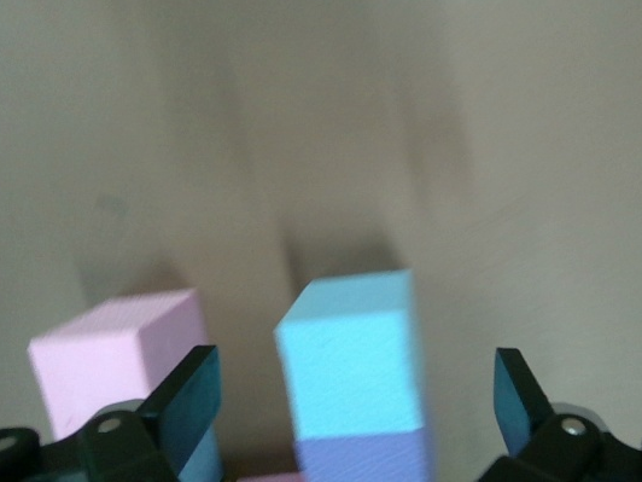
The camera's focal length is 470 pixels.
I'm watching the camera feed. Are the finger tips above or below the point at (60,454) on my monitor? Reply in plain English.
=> In the picture, the finger tips are above the point at (60,454).
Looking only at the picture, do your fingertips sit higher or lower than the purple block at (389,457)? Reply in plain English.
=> The fingertips are higher in the picture.
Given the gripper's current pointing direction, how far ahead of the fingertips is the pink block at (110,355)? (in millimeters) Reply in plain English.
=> The pink block at (110,355) lies ahead of the gripper tips, along the gripper axis, by 64 mm.
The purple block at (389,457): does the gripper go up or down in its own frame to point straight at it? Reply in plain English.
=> In the tool frame, the vertical direction toward the purple block at (389,457) is down.
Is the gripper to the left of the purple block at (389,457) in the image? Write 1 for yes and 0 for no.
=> 1
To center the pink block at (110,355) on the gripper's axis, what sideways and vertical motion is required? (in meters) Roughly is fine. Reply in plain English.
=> To line the gripper up with the pink block at (110,355) in its own frame, it should move 0.13 m to the left and 0.02 m down.
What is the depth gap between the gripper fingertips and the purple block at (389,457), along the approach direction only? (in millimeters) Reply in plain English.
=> For the fingertips to be even with the purple block at (389,457), the arm must advance 47 mm.
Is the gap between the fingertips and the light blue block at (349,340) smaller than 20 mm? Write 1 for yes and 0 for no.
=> 0
